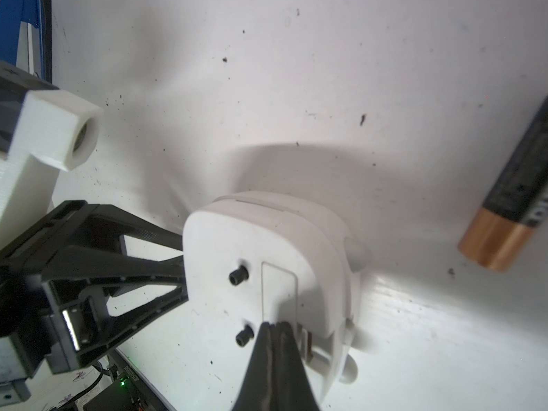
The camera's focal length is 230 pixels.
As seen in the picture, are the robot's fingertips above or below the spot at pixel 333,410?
In the picture, the robot's fingertips are above the spot at pixel 333,410.
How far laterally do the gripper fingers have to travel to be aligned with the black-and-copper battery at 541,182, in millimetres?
Roughly 71 millimetres right for the black-and-copper battery at 541,182.
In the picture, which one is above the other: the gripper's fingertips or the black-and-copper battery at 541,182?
In the picture, the black-and-copper battery at 541,182 is above the gripper's fingertips.
